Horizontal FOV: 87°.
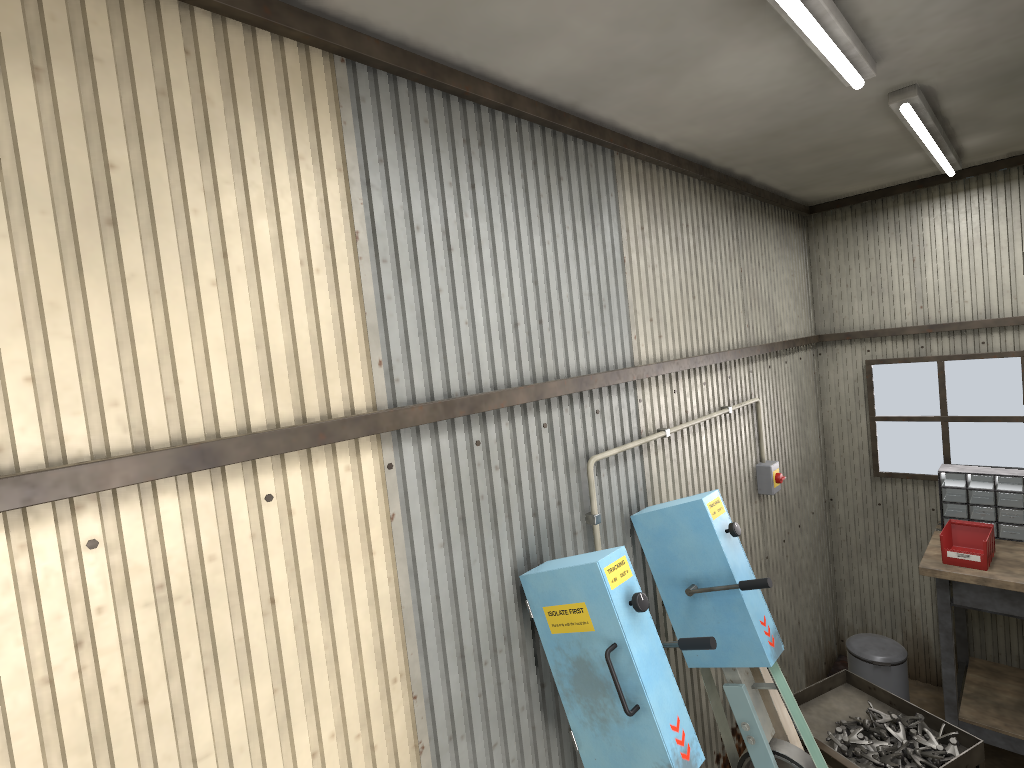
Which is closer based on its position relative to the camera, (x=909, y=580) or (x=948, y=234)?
(x=948, y=234)

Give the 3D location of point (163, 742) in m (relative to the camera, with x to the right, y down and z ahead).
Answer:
(-0.492, 0.506, 0.763)

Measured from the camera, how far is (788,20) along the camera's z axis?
1.07 metres

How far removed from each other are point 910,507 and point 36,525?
3.46m

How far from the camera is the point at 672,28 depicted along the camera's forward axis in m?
1.12

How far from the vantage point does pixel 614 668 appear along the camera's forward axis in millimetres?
1093

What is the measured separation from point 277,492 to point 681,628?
1.19 meters

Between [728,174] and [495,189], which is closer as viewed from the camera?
[495,189]

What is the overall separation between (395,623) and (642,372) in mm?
1005

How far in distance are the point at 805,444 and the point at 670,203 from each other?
5.532ft

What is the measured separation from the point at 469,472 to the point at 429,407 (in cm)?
20.4

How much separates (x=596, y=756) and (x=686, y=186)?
1.79 meters

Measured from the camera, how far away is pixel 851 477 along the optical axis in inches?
117.95

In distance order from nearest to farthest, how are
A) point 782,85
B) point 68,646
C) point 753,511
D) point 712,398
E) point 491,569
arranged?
point 68,646 < point 491,569 < point 782,85 < point 712,398 < point 753,511

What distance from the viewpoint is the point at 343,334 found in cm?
98.8

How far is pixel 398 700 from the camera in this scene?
1.04 meters

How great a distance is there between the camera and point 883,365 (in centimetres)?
282.1

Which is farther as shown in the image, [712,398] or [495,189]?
[712,398]

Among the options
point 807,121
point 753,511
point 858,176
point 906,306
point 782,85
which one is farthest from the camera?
point 906,306

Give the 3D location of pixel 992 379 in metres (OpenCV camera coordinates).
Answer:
(2.249, -0.021, 2.531)

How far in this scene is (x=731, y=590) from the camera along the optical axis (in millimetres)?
1408

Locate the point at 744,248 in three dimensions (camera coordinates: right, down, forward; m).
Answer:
(1.014, -0.591, 2.357)

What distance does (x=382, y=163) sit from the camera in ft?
3.50
